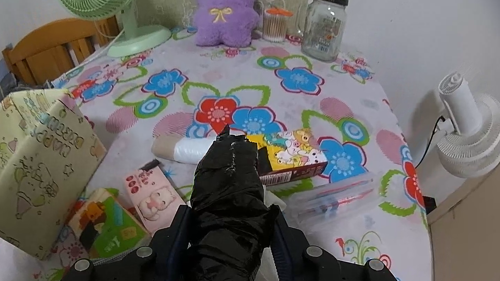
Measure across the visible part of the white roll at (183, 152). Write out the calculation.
Real size ≈ 2.7 cm
Edge pixels: (183, 137), (183, 163)
Size in the image = 163 − 137 = 26 px
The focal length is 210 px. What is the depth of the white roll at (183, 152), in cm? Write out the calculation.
Distance = focal length × real size ÷ size in the image = 210 × 2.7 ÷ 26 = 21.8 cm
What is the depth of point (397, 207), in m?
0.178
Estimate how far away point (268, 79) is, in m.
0.320
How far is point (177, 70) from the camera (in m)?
0.345
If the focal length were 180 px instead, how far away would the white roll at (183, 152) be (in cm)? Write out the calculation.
Distance = focal length × real size ÷ size in the image = 180 × 2.7 ÷ 26 = 18.7 cm
